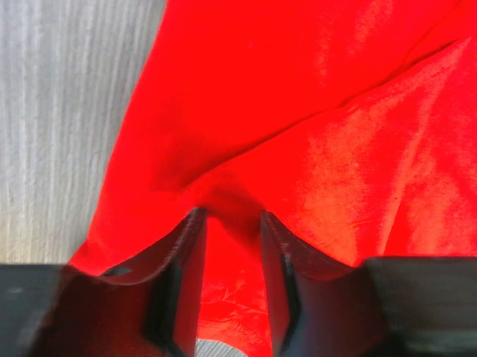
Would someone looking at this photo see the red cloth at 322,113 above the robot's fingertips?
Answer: Yes.
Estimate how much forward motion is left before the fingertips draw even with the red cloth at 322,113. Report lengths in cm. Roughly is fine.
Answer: Around 3 centimetres forward.
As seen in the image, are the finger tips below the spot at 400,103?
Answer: Yes.
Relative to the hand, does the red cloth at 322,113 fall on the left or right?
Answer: Right, as far as I can tell.
